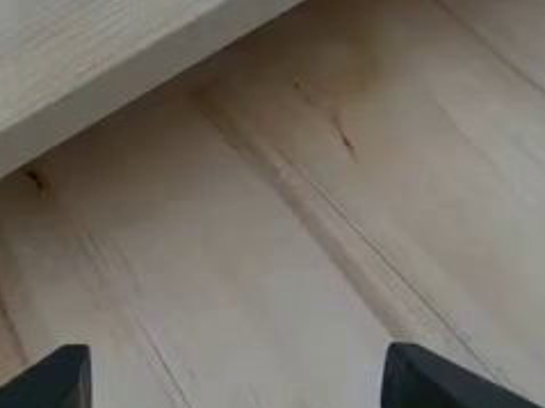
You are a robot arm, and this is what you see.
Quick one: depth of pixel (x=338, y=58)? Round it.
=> 23 centimetres.
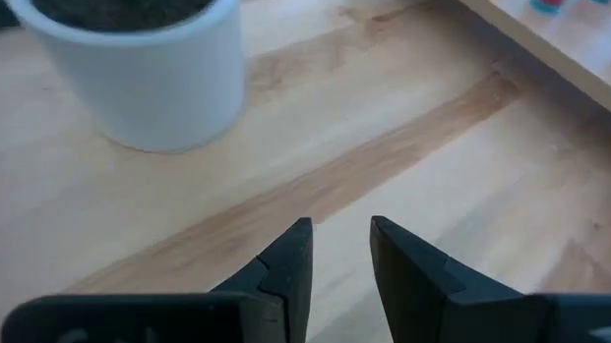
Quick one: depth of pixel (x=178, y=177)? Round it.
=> 17 centimetres.
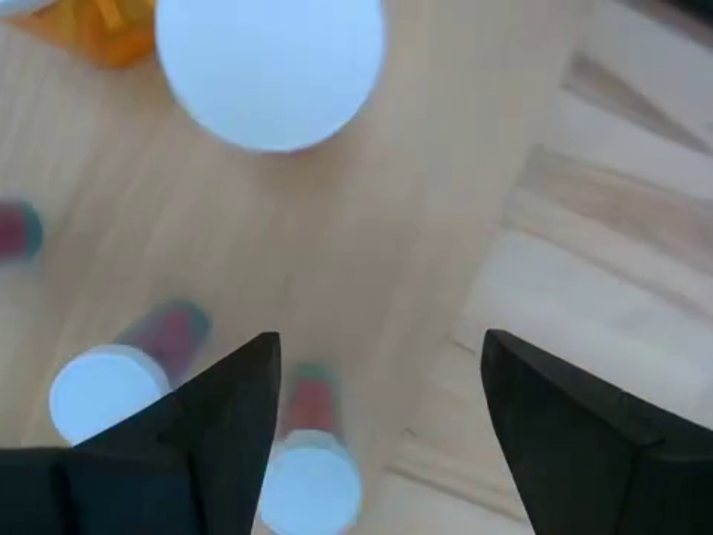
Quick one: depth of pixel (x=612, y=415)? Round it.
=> 7 centimetres.
